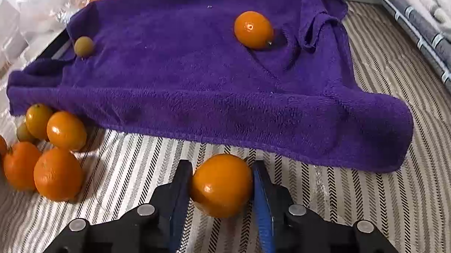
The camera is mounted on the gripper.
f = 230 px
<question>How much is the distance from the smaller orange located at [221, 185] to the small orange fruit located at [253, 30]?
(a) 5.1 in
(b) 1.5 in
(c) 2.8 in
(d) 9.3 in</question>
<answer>a</answer>
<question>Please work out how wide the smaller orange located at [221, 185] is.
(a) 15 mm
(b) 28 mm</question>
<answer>b</answer>
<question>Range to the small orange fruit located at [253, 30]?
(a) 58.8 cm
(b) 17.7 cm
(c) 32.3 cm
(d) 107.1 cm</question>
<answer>b</answer>
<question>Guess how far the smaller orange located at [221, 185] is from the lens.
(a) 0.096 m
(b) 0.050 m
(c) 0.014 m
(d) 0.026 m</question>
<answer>a</answer>
